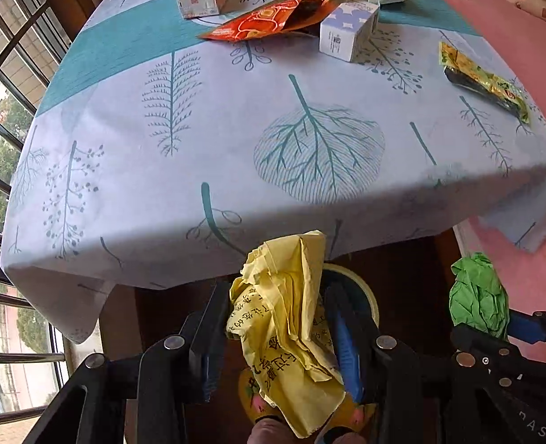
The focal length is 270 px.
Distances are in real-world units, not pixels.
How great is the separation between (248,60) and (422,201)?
200mm

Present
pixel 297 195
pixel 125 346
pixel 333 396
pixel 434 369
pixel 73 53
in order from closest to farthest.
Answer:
pixel 434 369, pixel 333 396, pixel 297 195, pixel 73 53, pixel 125 346

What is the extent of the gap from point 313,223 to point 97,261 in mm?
177

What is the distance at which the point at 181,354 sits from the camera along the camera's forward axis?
0.239 ft

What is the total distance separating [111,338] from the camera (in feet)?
1.716

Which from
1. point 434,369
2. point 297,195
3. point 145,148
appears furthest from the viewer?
point 145,148

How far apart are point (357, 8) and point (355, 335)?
28.6 cm

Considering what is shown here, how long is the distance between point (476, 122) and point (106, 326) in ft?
2.423

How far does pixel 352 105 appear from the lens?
201 mm

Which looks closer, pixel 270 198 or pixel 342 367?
pixel 342 367

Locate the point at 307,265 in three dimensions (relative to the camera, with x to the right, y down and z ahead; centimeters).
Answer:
(1.4, 1.7, 10.7)

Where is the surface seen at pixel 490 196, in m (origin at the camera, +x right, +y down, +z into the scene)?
(0.209, -0.025, 0.201)

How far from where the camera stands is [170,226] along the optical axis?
178 millimetres

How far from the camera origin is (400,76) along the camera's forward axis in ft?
0.695

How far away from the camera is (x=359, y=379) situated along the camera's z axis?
64mm

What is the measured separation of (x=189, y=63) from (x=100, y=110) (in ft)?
0.344

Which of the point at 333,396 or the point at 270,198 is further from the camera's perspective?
the point at 270,198

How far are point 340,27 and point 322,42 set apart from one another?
27 millimetres

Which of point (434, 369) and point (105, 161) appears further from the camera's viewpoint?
point (105, 161)

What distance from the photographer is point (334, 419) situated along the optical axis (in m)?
0.605

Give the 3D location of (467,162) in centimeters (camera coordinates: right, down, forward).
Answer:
(15.7, -4.9, 17.8)

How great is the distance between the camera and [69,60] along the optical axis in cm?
28.7

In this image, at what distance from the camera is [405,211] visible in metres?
0.200
